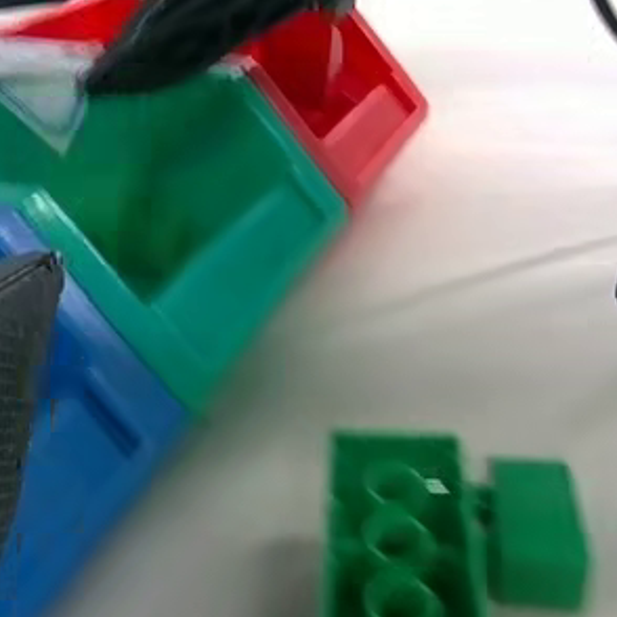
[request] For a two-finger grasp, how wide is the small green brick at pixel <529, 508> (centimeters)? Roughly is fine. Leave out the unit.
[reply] 2
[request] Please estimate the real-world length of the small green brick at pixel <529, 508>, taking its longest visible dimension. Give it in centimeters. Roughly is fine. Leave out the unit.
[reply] 3
